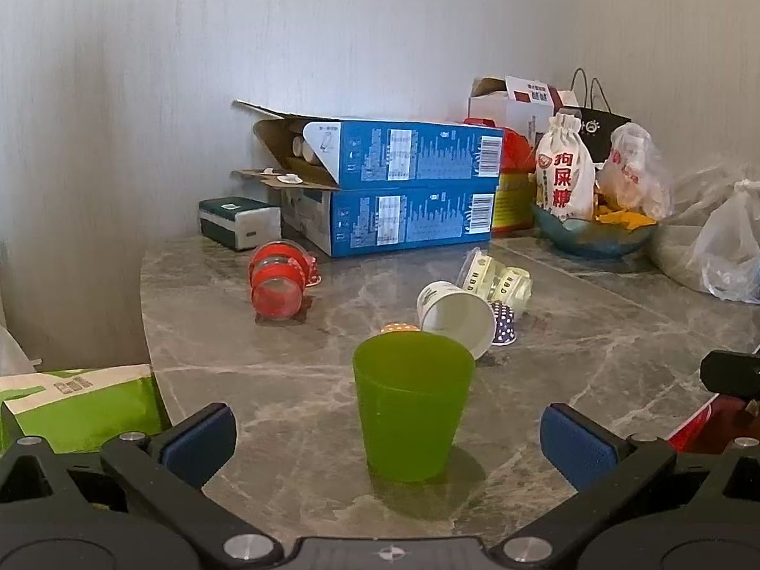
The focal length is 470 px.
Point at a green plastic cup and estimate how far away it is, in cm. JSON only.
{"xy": [430, 403], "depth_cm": 25.9}
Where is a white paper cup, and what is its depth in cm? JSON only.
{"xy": [455, 314], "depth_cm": 42.4}
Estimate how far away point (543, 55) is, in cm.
108.7
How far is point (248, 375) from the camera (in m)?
0.41
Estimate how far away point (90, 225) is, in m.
0.71
